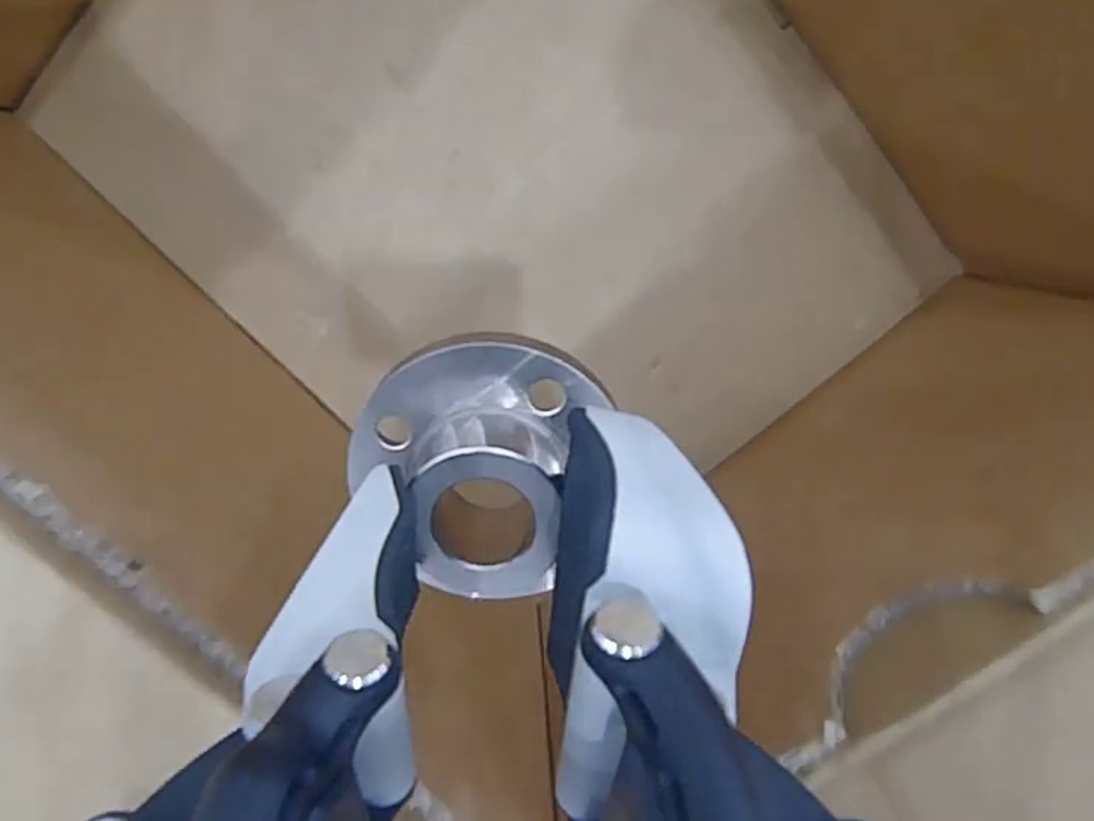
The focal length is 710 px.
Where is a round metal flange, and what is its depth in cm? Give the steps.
Position in the image: (476, 407)
Endpoints: (425, 585), (511, 337)
Size in the image = √((511 − 425)² + (585 − 337)²) = 262 px
Physical size ≈ 4.8 cm
Distance from the camera = focal length × physical size / size in the image = 710 × 4.8 / 262 = 13.0 cm
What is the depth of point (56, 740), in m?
0.15
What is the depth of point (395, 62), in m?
0.24
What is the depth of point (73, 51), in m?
0.24
